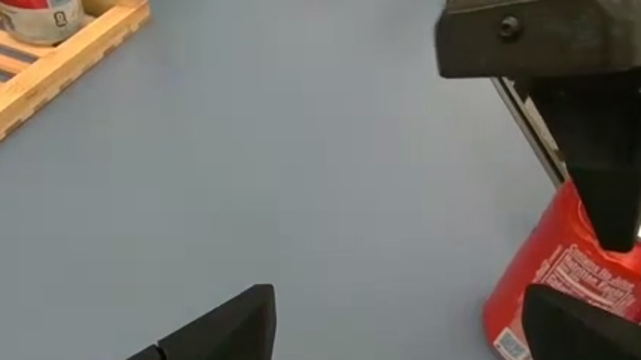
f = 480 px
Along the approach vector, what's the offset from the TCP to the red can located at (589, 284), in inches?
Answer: 3.5 inches
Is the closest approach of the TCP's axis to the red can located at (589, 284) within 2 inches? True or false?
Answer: false
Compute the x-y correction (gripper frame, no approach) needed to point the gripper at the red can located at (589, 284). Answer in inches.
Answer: right by 3.6 inches; down by 1.6 inches
